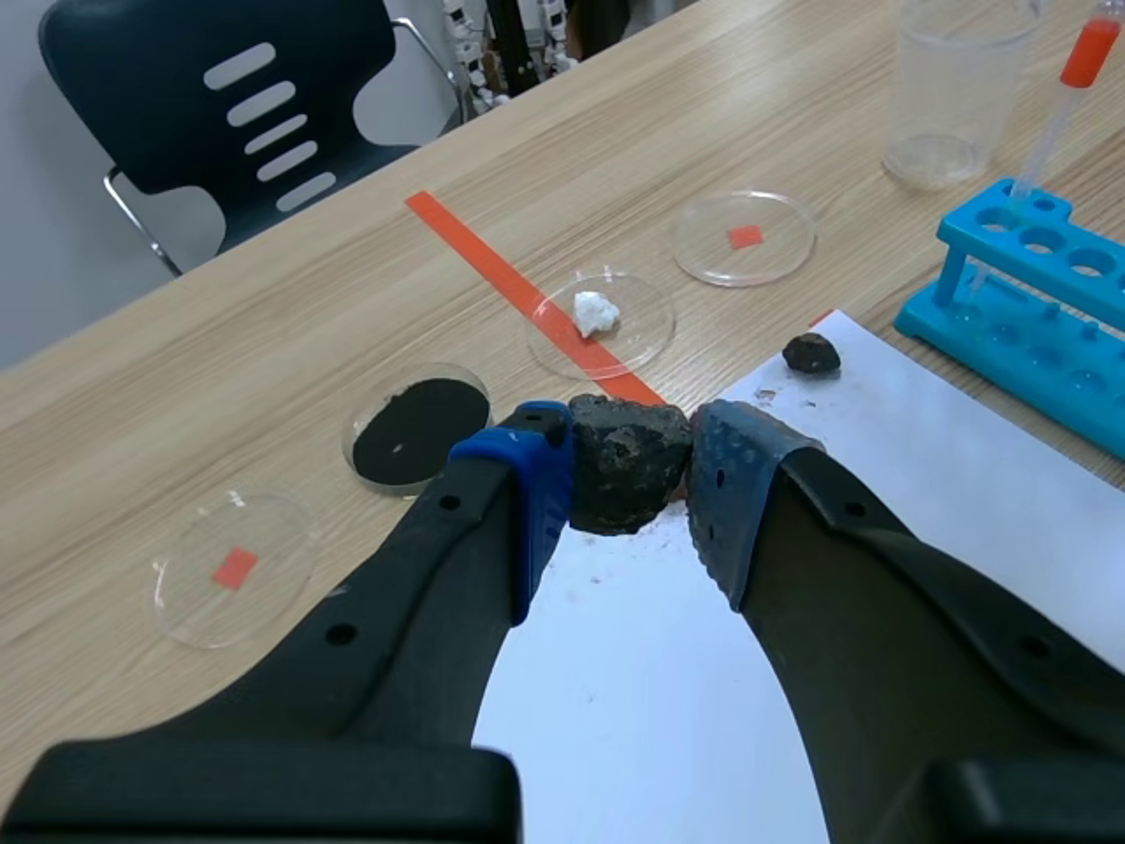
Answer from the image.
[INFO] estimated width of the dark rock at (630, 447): 2.3 cm
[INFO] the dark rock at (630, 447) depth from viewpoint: 14.2 cm
